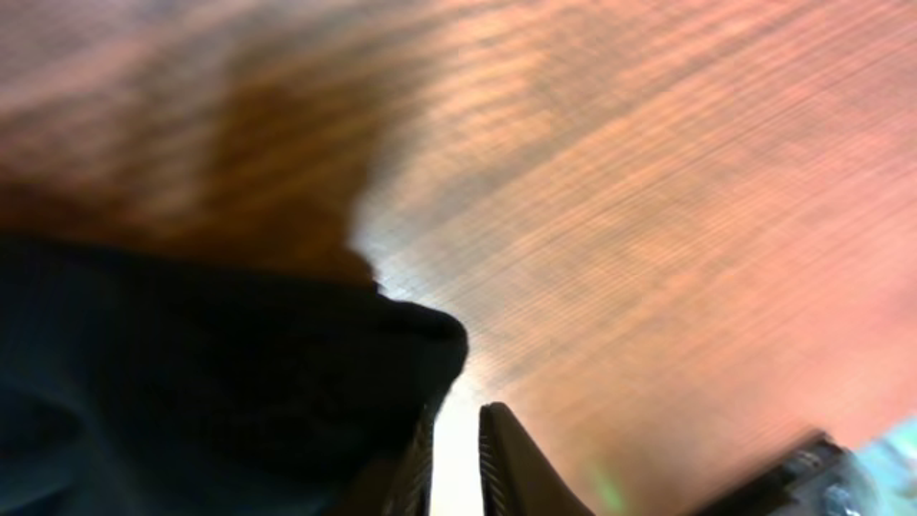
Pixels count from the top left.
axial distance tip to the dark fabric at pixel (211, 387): 34 mm
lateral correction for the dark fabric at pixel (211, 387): 71 mm left
